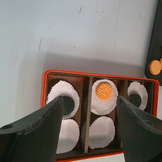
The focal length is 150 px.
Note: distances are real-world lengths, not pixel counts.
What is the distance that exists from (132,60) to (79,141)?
0.928ft

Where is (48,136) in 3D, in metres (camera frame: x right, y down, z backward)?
(-0.021, 0.036, -0.096)

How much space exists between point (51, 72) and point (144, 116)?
0.863ft

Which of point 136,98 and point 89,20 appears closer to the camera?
point 89,20

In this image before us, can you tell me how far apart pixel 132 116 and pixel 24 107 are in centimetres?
30.2

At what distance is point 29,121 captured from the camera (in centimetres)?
8.4

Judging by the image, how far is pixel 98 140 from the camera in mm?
386

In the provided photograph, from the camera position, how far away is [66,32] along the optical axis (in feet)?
1.219

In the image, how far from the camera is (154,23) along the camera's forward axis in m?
0.456

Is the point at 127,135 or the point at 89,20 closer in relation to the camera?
the point at 127,135

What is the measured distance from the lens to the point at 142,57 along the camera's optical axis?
1.494 feet

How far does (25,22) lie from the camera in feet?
1.113

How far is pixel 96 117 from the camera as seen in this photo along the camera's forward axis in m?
0.385

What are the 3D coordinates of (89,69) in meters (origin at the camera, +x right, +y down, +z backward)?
(0.022, -0.031, -0.393)

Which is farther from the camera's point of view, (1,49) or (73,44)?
(73,44)

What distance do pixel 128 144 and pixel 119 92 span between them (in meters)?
0.314

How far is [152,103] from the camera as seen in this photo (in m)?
0.415

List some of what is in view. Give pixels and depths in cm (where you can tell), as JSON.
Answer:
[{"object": "orange box", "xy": [44, 101]}, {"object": "far-row liner cups", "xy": [102, 127], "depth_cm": 39.2}]
